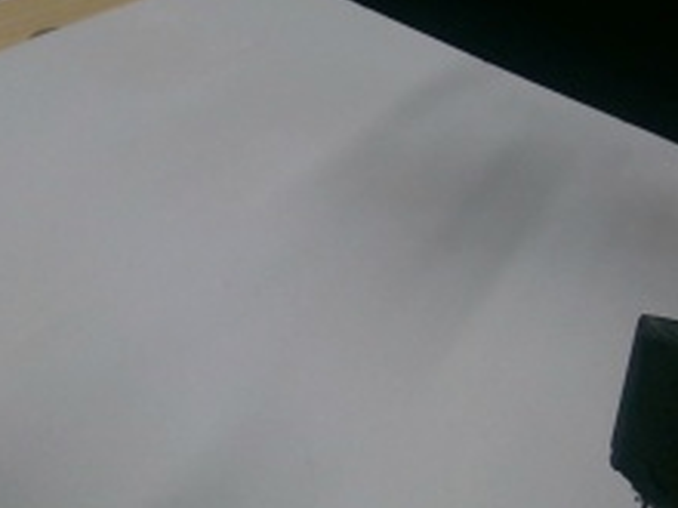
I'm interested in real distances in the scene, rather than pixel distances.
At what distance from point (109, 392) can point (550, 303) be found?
0.257 meters

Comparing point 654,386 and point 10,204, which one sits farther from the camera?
point 10,204

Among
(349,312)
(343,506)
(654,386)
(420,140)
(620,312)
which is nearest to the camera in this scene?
(654,386)

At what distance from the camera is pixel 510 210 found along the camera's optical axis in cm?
46.9

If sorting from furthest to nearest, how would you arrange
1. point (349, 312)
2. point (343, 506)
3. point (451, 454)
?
point (349, 312)
point (451, 454)
point (343, 506)

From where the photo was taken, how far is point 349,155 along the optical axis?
46.4 centimetres

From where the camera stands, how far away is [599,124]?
1.947 ft

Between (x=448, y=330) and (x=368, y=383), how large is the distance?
0.064 metres

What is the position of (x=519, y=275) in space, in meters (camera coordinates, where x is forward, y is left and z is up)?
(0.420, -0.104, -0.014)

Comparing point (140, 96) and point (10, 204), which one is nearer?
point (10, 204)

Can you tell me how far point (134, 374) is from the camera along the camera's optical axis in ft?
0.933

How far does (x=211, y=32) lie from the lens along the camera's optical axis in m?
0.540

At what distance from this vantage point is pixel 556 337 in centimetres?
38.8

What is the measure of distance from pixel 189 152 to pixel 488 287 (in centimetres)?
19.8

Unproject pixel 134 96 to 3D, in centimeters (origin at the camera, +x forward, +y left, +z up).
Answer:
(44.3, 13.9, 10.7)

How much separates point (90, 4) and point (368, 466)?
47.3 centimetres

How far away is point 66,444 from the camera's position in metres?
0.250

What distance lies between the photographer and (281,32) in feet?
1.876

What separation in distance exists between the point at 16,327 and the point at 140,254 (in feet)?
0.253

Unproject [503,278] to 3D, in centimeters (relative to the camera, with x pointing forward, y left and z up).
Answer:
(41.3, -9.4, -1.5)

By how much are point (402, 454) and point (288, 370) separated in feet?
0.206

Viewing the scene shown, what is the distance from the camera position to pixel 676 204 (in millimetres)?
529

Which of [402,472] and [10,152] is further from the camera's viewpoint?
[10,152]
